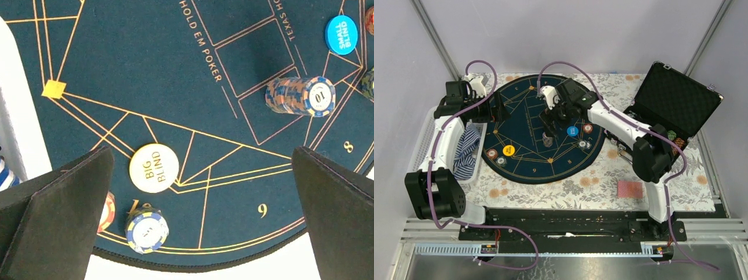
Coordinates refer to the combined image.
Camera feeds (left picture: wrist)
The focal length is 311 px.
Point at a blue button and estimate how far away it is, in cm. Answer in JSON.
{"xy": [342, 35], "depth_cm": 39.5}
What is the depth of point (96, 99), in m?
0.297
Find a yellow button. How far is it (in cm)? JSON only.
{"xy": [154, 167], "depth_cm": 31.6}
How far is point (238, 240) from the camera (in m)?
0.361
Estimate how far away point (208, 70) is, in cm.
33.8
